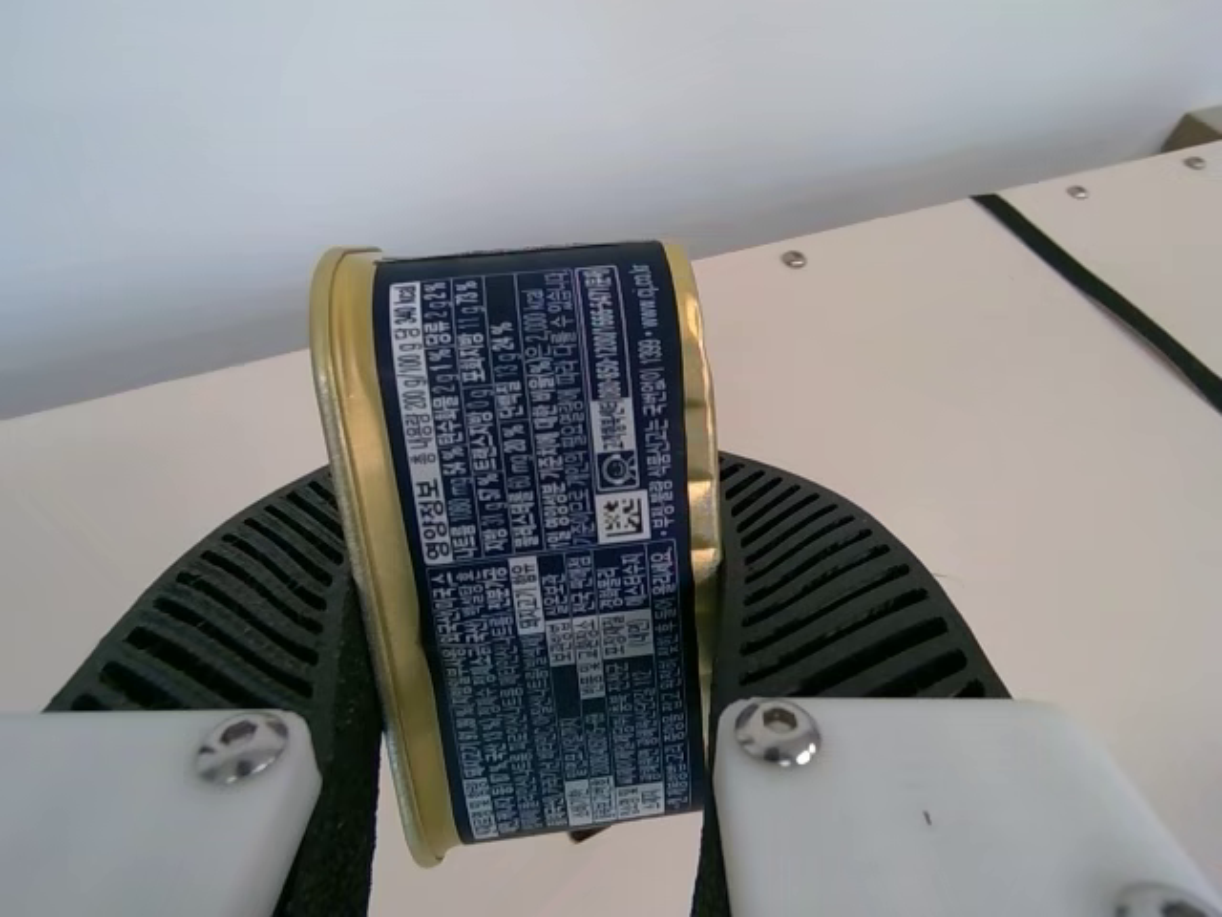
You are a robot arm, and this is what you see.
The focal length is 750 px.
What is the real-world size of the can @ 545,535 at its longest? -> approximately 3.2 in
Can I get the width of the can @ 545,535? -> approximately 1.9 in
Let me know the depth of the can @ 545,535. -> approximately 3.7 in
